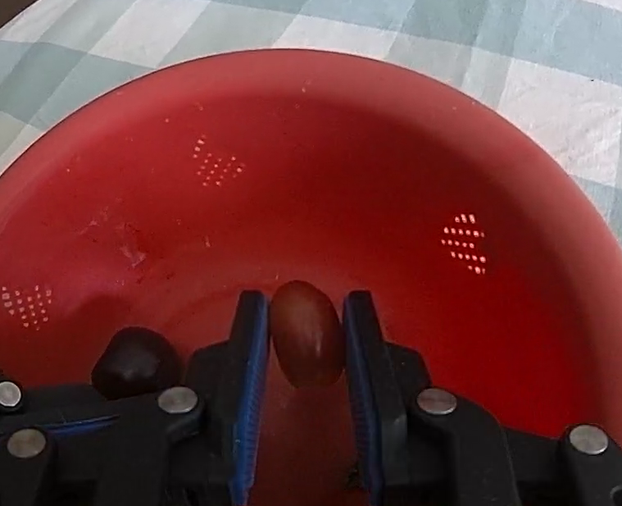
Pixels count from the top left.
Tell me how far into the scene the surface at (249, 190) sits, measured from the camera. [centimeters]
Answer:
15.9
Depth reading at the surface at (303, 25)? [centimeters]
Answer:
22.4
Tell me how far into the scene the surface at (556, 445) sits, measured from the camera. [centimeters]
Answer:
7.5
